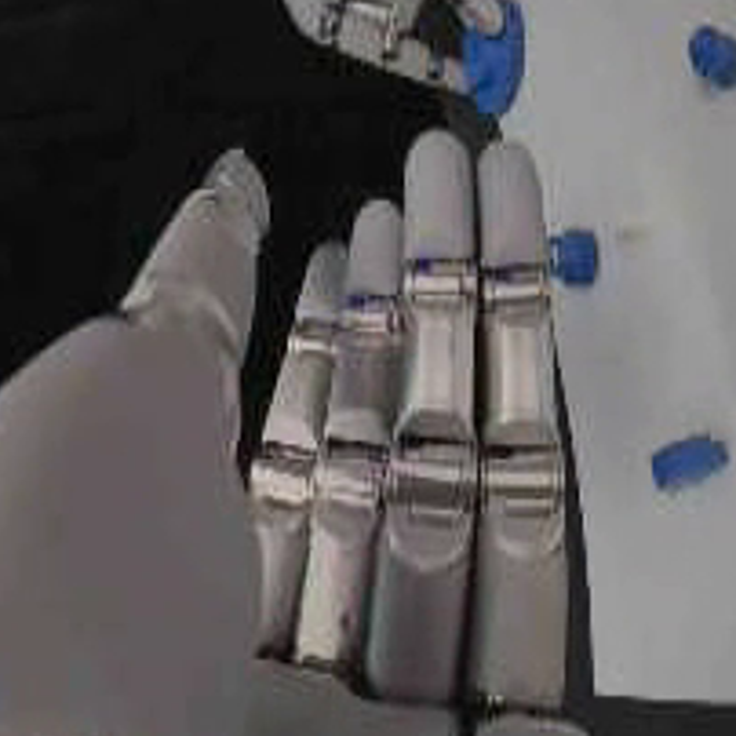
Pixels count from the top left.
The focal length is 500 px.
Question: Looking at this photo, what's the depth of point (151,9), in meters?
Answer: Approximately 0.922 m.

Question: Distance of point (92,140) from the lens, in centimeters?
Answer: That's 78.7 cm.

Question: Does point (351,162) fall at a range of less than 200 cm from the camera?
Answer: Yes

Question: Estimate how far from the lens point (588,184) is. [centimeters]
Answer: Maybe 22.7 cm.

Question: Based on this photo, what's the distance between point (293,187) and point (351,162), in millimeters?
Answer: Roughly 117 mm.

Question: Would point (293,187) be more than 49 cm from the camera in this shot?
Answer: Yes

